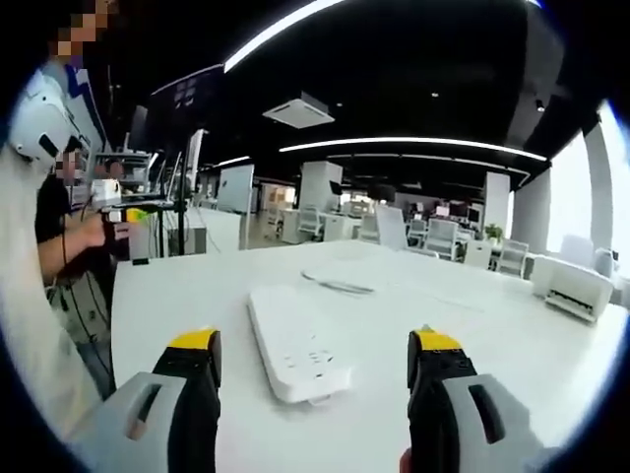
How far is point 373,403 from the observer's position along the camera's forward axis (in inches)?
5.88

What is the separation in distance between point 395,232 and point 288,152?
161.55 inches

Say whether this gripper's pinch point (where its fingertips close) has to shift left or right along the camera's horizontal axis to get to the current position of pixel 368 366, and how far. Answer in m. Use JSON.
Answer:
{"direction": "right", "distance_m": 0.054}

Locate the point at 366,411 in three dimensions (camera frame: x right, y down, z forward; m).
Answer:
(0.049, 0.160, 0.139)

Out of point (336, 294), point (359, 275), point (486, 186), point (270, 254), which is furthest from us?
point (486, 186)

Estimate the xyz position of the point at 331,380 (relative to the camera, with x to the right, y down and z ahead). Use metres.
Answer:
(0.015, 0.123, 0.149)

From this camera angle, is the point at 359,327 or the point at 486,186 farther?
the point at 486,186

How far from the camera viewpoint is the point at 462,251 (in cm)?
256.7

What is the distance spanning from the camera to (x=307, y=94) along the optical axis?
2614 mm

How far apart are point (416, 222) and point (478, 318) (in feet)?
17.156

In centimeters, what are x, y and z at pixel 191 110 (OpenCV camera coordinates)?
(-59.9, -62.7, 73.8)

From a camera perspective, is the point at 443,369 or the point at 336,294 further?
the point at 336,294

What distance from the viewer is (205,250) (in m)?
1.888

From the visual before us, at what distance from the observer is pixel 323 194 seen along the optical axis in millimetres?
4920

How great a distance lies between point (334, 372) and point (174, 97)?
1303mm

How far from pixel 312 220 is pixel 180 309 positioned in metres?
3.922

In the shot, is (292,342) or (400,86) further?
(400,86)

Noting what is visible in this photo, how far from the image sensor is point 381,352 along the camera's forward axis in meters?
0.237

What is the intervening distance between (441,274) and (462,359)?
71.2cm

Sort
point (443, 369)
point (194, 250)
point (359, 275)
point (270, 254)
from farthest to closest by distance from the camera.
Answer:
point (194, 250) > point (270, 254) > point (359, 275) > point (443, 369)

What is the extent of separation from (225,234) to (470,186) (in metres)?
5.532

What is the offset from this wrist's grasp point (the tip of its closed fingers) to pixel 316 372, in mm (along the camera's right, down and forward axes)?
(-9, 58, 22)

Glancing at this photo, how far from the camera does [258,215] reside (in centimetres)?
511.7

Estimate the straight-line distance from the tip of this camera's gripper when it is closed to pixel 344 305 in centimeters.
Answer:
26.0

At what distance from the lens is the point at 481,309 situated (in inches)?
14.05

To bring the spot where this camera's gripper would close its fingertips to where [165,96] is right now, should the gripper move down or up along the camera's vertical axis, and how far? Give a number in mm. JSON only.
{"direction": "up", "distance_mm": 868}

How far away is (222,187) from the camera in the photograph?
9.315 ft
